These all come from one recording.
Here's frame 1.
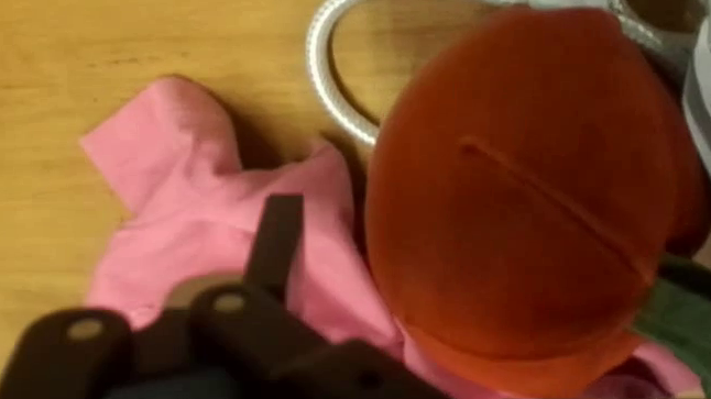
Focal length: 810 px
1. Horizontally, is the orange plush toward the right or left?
right
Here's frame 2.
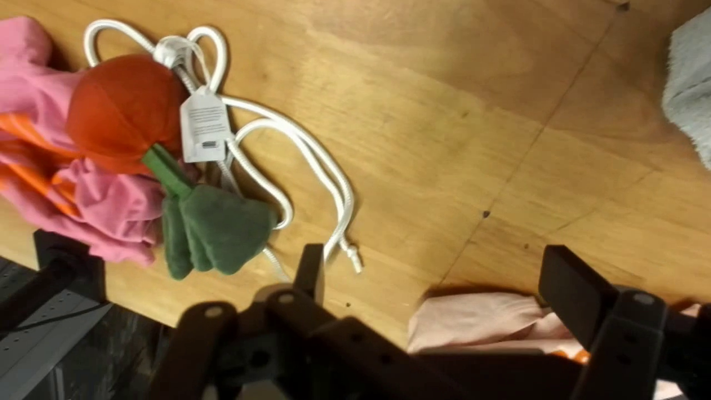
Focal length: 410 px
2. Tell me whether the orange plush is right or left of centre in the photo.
left
